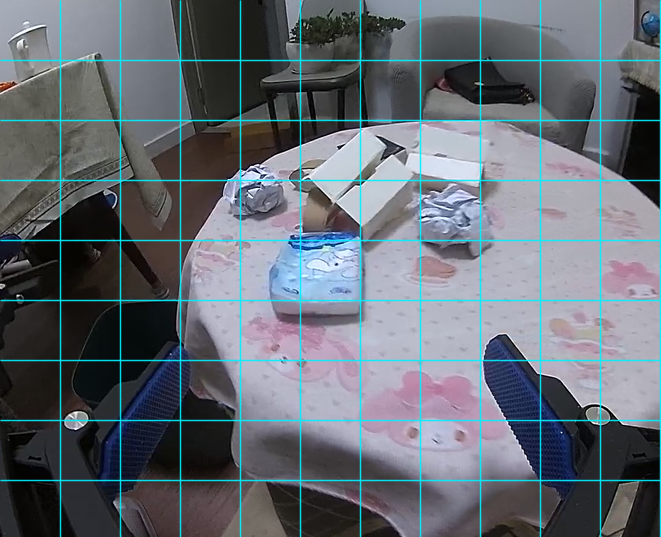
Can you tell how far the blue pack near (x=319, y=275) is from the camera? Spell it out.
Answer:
twenty-four centimetres
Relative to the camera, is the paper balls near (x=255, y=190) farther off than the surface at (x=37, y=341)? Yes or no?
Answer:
no
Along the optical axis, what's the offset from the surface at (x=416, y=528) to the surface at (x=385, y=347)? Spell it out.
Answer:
six centimetres
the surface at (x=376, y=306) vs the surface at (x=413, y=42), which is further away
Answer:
the surface at (x=413, y=42)
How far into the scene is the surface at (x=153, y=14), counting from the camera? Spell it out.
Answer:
one hundred seventy centimetres
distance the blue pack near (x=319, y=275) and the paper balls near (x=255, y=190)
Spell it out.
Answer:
thirteen centimetres
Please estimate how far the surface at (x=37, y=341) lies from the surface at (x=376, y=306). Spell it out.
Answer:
one hundred twenty-four centimetres
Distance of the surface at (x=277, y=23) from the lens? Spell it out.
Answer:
two hundred sixty-four centimetres
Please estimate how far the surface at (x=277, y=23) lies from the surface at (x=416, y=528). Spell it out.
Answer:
three hundred thirty-eight centimetres
